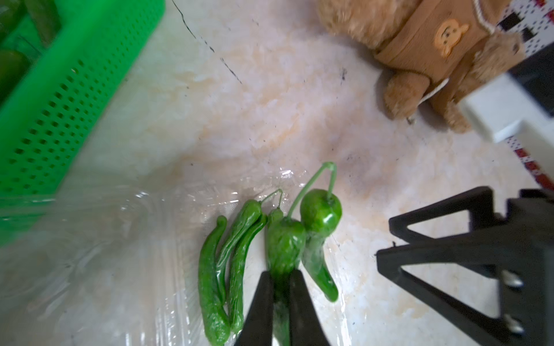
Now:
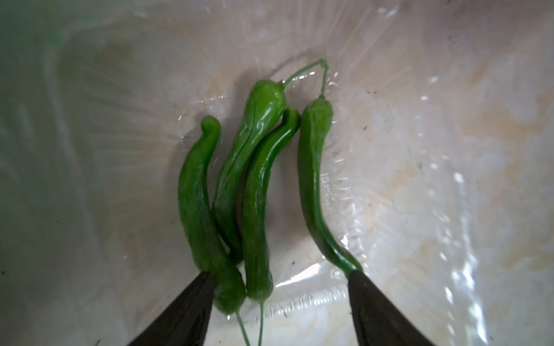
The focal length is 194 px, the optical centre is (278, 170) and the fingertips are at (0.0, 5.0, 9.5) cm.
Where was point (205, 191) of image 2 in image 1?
[214, 257]
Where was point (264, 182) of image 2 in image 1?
[245, 252]
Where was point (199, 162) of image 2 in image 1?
[214, 242]
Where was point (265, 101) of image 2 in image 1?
[251, 211]
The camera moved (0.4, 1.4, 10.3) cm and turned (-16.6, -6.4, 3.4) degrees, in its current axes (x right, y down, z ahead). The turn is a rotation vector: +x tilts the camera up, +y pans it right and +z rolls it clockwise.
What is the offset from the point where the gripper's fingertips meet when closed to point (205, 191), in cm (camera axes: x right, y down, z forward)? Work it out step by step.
Match in image 1: (214, 257)
Lens distortion: small
With the camera's turn undone = (214, 257) rotated by (16.6, 6.4, -3.4) degrees = (245, 197)
Shift in x = 245 - 205 = 40 px
Pixels from centre = 245 - 278 = -33 px
Depth = (focal length * move right - pixels from centre * move ahead) / shift = (194 * 0.4 - (-33) * 10.3) / 40 = (77.6 - (-339.9)) / 40 = 417.5 / 40 = 10.4 cm
Right of the camera = (x - centre x) * depth / focal length = (205 - 278) * 10.4 / 194 = -3.9 cm
Down from the camera = (y - centre y) * depth / focal length = (191 - 170) * 10.4 / 194 = 1.1 cm
From the fingertips = (right, down, depth) - fingertips = (-3.9, 1.1, 10.4) - (0.0, 5.0, 9.5) = (-3.9, -3.9, 0.9) cm
Would the fingertips close on that exact spot? no
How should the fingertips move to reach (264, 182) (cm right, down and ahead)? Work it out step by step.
Match in image 1: (245, 252)
Lens distortion: small, but non-square pixels can throw off triangulation
Depth ≈ 10.6 cm
Right of the camera = (x - centre x) * depth / focal length = (264 - 278) * 10.6 / 194 = -0.8 cm
Down from the camera = (y - centre y) * depth / focal length = (182 - 170) * 10.6 / 194 = 0.7 cm
From the fingertips = (right, down, depth) - fingertips = (-0.8, 0.7, 10.6) - (0.0, 5.0, 9.5) = (-0.8, -4.3, 1.1) cm
Would the fingertips close on that exact spot? no
